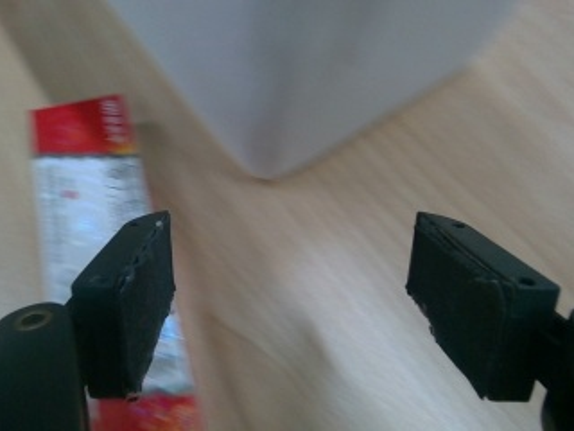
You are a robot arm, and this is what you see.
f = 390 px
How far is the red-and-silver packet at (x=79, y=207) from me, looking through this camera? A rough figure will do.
14 centimeters
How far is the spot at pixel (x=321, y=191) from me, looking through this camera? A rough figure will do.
18 centimeters
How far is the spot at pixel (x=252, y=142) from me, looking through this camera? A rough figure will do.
15 centimeters
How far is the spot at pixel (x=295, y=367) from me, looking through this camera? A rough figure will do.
15 centimeters
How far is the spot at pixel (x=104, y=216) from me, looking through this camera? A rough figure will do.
14 centimeters
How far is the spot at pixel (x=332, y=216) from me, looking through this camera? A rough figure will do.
18 centimeters
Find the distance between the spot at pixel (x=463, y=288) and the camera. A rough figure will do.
8 centimeters
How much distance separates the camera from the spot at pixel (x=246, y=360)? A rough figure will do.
15 centimeters
